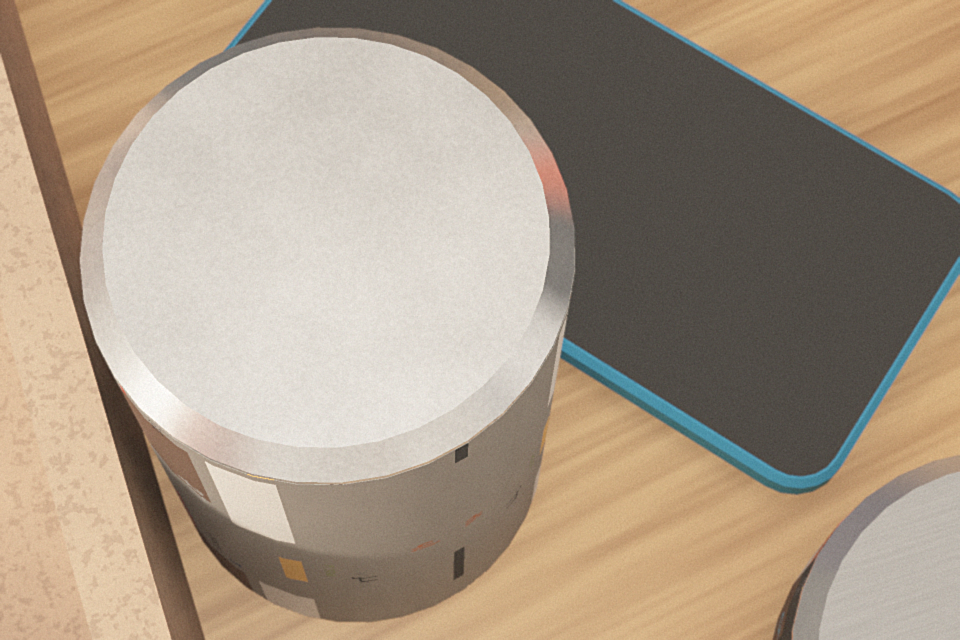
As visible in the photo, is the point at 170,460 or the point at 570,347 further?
the point at 570,347

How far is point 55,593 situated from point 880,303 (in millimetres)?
177

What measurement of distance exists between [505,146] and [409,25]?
5.13 inches

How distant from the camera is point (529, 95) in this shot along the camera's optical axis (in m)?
0.39

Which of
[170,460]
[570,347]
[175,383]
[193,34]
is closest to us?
[175,383]

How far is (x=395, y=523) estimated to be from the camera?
11.15 inches

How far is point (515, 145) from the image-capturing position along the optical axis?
0.27 m

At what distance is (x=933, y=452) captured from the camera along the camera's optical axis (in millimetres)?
370

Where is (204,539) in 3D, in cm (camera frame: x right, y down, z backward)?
(-5.3, 4.2, -34.5)

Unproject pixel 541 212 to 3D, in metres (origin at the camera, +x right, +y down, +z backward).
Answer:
(0.009, -0.016, -0.268)

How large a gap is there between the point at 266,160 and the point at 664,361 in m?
0.12

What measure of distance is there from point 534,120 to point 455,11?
0.104ft

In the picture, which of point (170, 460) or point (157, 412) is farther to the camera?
point (170, 460)

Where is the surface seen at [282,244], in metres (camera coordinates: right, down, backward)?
(-0.029, -0.011, -0.265)

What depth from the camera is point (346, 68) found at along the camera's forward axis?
0.904ft

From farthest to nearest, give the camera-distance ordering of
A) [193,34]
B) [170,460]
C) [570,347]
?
[193,34] → [570,347] → [170,460]

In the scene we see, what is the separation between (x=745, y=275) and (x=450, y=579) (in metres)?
0.09

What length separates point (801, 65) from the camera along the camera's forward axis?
0.40m

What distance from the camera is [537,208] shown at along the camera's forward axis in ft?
0.88

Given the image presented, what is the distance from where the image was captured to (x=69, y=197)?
1.229 ft

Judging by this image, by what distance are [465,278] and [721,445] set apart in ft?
0.38

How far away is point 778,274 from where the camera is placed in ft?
1.23
